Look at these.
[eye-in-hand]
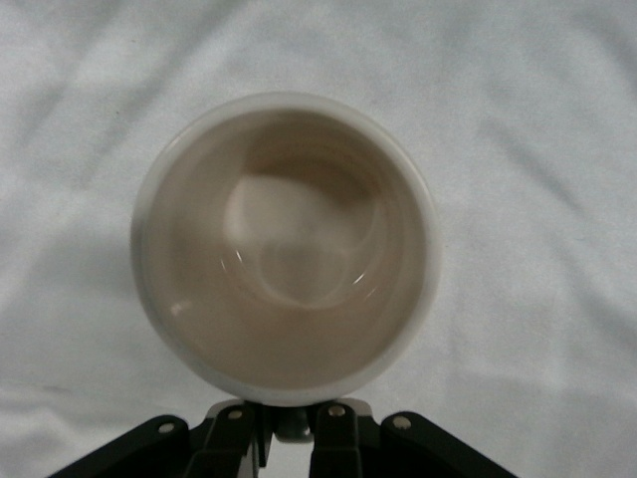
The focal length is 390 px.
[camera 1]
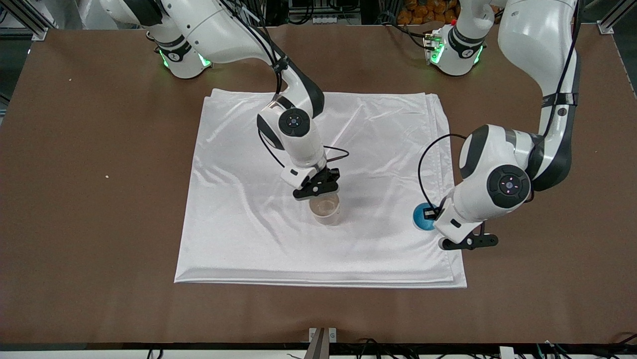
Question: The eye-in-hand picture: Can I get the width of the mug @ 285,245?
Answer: 0.165m.

